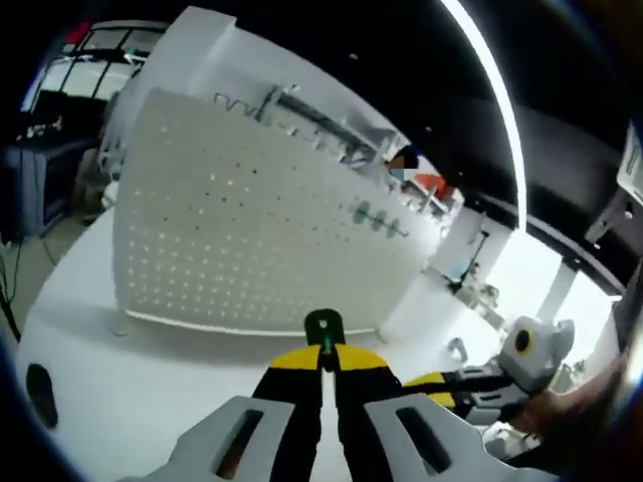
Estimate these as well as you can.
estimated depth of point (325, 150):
7 feet
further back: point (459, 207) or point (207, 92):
point (459, 207)
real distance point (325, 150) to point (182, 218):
7 feet
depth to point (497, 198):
11 feet
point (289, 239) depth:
1 foot
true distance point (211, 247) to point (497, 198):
17 feet
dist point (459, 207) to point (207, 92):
18 feet
